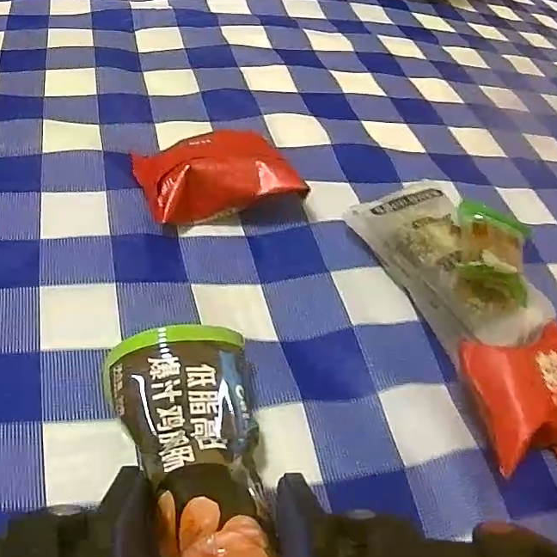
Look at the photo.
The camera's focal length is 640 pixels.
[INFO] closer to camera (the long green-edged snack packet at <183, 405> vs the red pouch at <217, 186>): long green-edged snack packet
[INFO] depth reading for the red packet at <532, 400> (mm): 183
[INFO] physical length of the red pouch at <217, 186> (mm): 60
